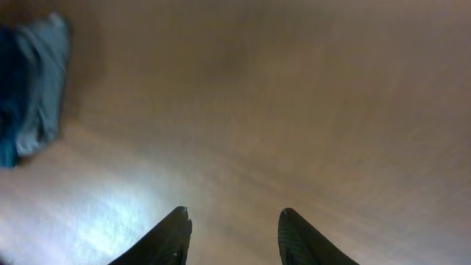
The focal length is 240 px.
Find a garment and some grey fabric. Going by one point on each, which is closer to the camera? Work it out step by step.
Garment: pixel (13, 68), depth ≈ 43.1 cm
Grey fabric: pixel (43, 37), depth ≈ 47.6 cm
Depths: 43.1 < 47.6
Closer to the camera: garment
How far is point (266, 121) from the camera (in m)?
0.307
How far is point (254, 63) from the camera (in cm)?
32.4
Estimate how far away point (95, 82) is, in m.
0.437
